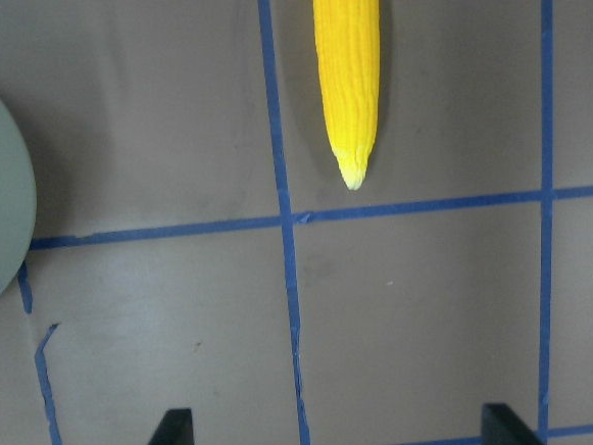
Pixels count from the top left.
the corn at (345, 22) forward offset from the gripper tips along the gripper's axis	8.3 in
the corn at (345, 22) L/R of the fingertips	right
